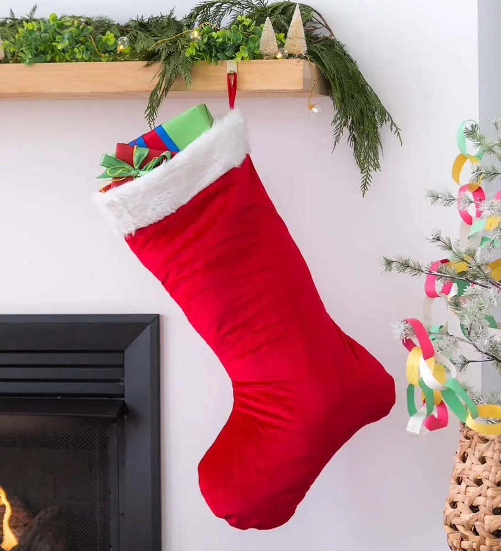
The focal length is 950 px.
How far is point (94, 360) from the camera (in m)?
1.96
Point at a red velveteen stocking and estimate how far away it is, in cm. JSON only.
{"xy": [252, 325], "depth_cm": 169.0}
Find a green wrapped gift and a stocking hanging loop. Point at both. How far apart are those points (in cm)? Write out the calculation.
Green wrapped gift: pixel (177, 130), depth ≈ 166.5 cm
Stocking hanging loop: pixel (231, 82), depth ≈ 176.3 cm
Gap in the image plane ≈ 13.9 cm
Depth gap = 176.3 - 166.5 = 9.8 cm
Straight-line distance = √(gap in the image plane² + depth gap²) = √(13.9² + 9.8²) = 17.0 cm
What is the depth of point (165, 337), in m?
1.98
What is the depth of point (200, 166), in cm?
163.9
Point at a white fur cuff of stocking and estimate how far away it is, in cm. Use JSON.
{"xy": [176, 177], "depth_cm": 162.2}
